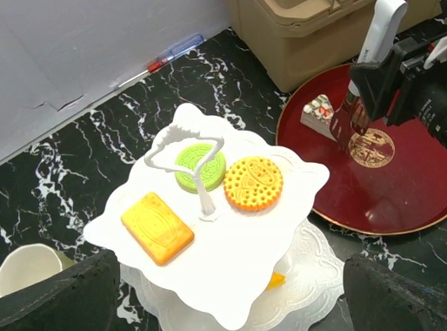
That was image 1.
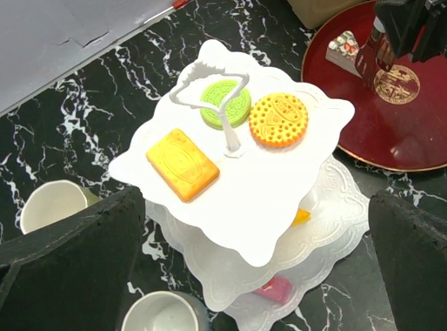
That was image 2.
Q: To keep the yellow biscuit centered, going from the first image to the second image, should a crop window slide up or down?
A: up
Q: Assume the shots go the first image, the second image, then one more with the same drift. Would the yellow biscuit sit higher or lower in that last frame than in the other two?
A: higher
